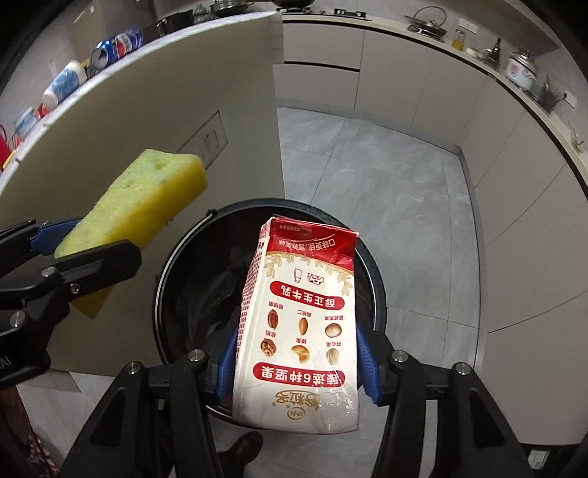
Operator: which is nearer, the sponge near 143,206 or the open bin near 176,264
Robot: The sponge
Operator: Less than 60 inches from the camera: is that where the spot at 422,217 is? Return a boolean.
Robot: True
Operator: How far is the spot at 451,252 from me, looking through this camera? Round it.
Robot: Approx. 38 inches
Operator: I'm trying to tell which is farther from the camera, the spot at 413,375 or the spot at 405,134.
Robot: The spot at 405,134
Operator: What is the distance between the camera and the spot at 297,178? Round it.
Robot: Approx. 46 inches
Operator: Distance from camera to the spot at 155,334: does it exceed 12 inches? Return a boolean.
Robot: False
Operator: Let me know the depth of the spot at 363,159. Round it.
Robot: Approx. 49 inches
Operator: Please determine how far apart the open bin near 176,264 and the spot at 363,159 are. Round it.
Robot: Approx. 50 inches
